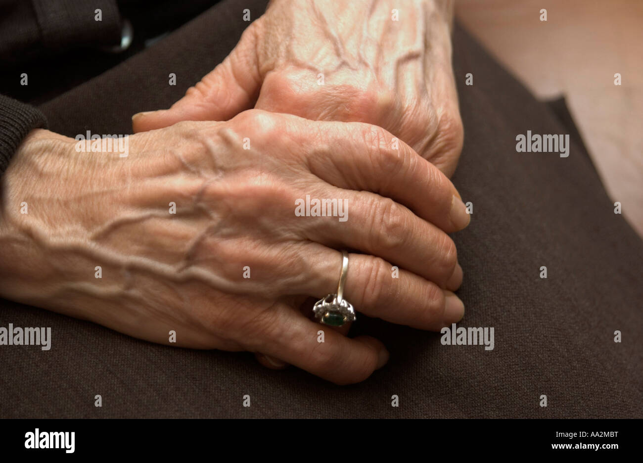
I need the length of the silver ring at (336, 302). Measure in millimetres.

24mm.

How far is the silver ring at (336, 302) from me, looking through this camera (millimetres)?

251mm.

